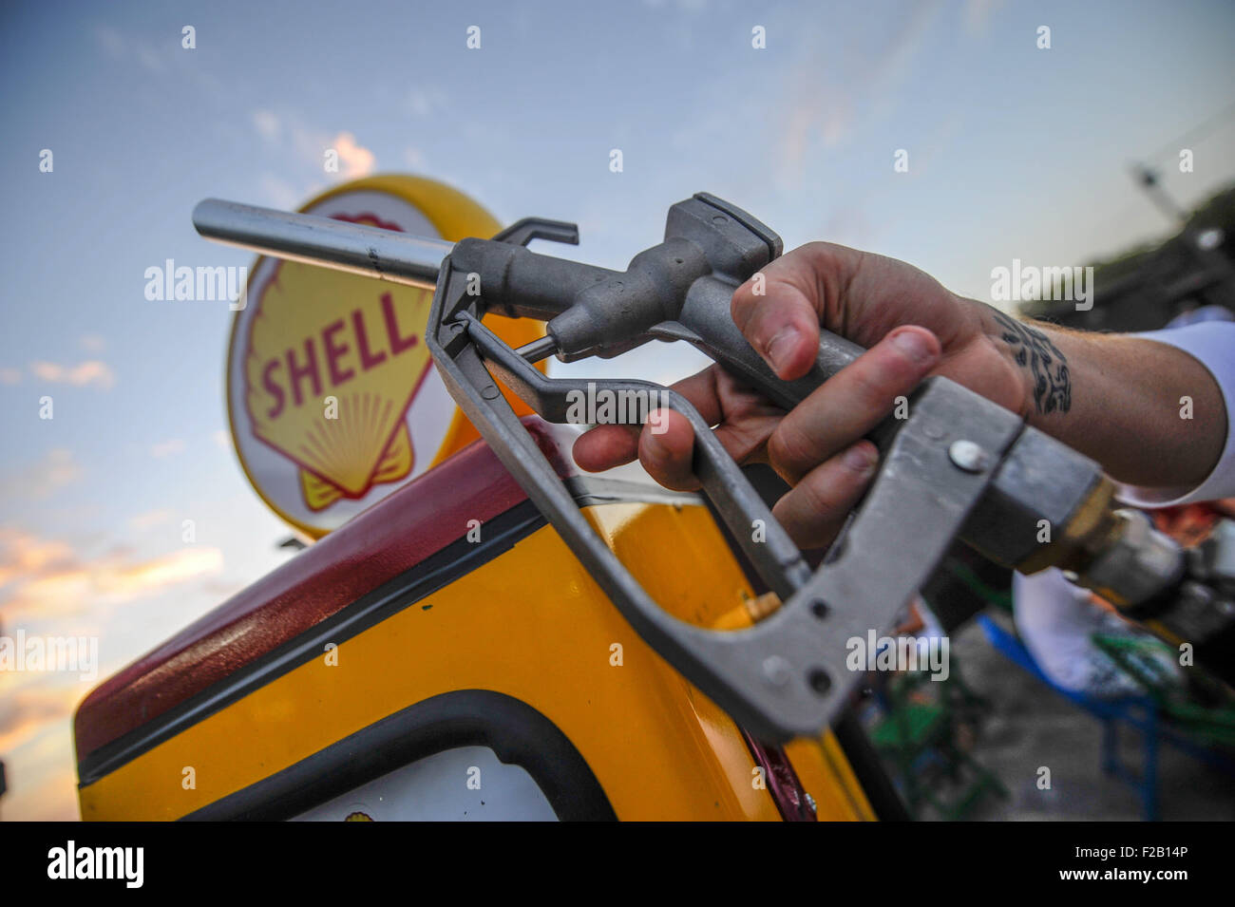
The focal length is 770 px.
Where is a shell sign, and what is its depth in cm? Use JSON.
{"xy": [349, 364], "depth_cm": 79.5}
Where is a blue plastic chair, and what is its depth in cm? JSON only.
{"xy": [1103, 713], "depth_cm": 187.8}
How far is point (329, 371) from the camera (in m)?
0.809
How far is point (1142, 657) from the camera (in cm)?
167.0
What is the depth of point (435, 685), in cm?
48.4
